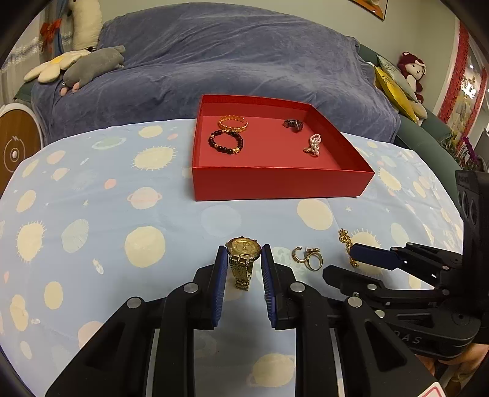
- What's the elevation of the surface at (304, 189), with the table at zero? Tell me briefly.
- It's 16mm up.
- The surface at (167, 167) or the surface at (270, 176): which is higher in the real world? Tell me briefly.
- The surface at (270, 176) is higher.
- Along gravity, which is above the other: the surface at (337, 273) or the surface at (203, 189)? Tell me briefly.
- The surface at (337, 273) is higher.
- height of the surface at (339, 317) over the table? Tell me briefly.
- It's 94mm up.
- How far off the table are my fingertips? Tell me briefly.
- The tips are 44mm up.
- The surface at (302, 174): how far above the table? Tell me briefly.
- Its height is 41mm.
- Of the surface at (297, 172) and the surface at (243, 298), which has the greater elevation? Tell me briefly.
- It's the surface at (297, 172).
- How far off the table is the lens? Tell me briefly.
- The camera is at 166mm.
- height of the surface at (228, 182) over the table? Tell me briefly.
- It's 29mm up.
